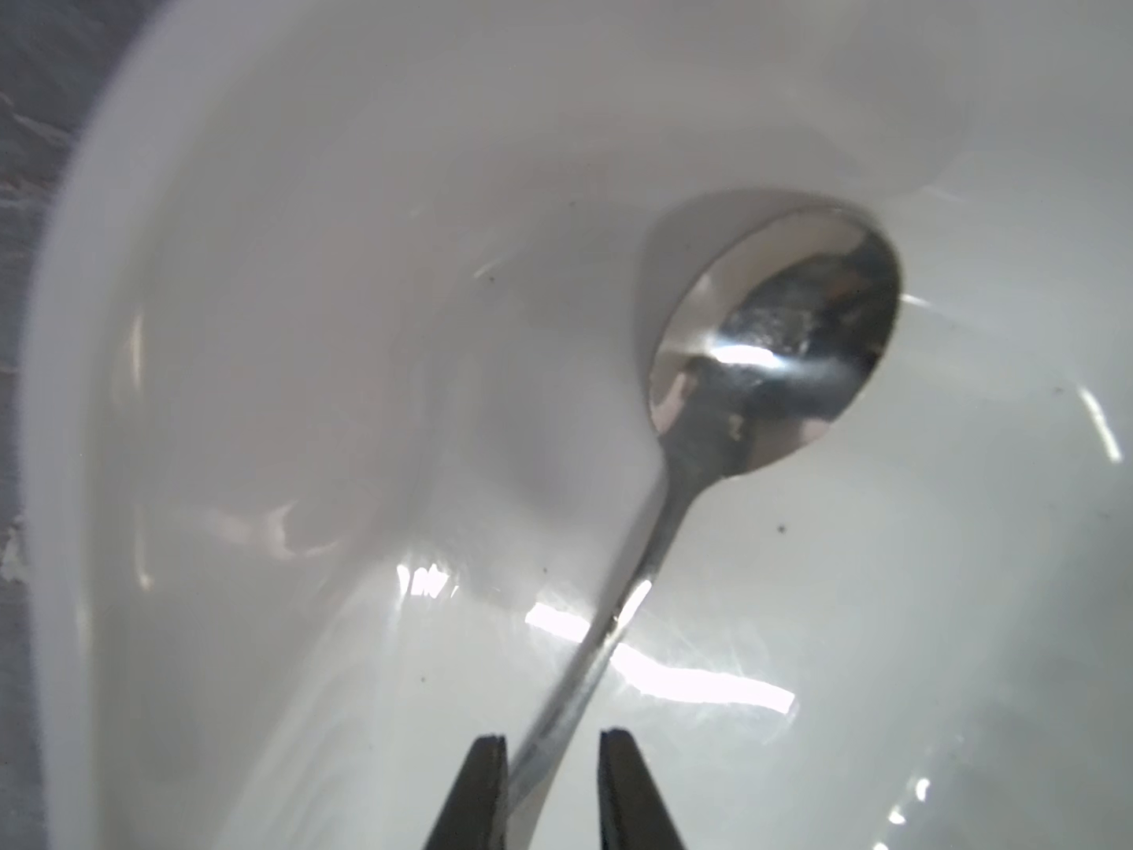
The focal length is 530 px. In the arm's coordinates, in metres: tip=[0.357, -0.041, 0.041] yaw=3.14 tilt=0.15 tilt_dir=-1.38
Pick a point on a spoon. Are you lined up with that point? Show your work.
Spoon: pixel (775, 328)
Going straight down, the gripper lands at: (540, 659)
Error right in the picture ≈ 0.037 m
Error up in the picture ≈ 0.070 m
Picture right, in the arm's axes = (cos(yaw), sin(yaw)) = (cos(3.14), sin(3.14)) = (-1.000, 0.002)
Picture up, in the arm's axes = (-sin(yaw), cos(yaw)) = (-0.002, -1.000)
Move = error right × picture right + error up × picture up = 0.037 × (-1.000, 0.002) + 0.070 × (-0.002, -1.000) = (-0.037, -0.070) m
New position = tip + move = (0.357, -0.041) + (-0.037, -0.070) = (0.320, -0.111) m
Distance to move = √((-0.037)² + (-0.070)²) = 0.079 m
Lined up (within 0.02 m)? 0.079 ≥ 0.02, so no
